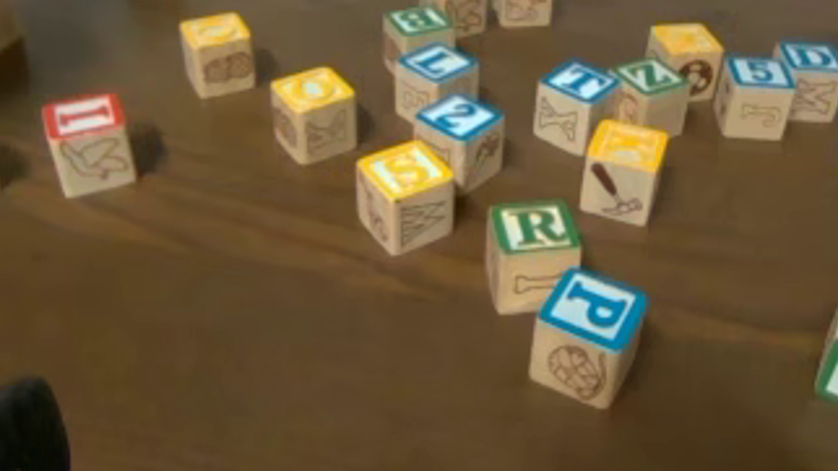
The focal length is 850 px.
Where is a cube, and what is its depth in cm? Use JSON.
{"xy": [589, 316], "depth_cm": 27.8}
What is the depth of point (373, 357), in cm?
29.8
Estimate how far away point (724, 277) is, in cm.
34.2
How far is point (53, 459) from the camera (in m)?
0.09
